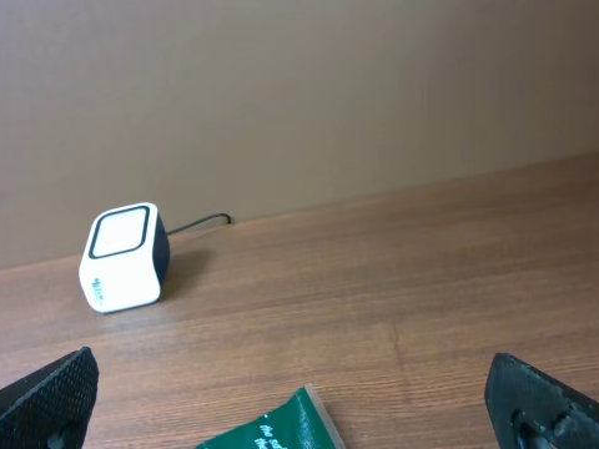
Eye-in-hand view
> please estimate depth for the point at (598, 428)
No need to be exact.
~6 cm
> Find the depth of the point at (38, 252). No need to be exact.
~65 cm
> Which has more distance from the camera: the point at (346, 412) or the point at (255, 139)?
the point at (255, 139)
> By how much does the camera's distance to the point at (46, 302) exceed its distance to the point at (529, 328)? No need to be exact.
~20 cm
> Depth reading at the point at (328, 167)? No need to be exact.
~60 cm
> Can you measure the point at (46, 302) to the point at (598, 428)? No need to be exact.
~61 cm
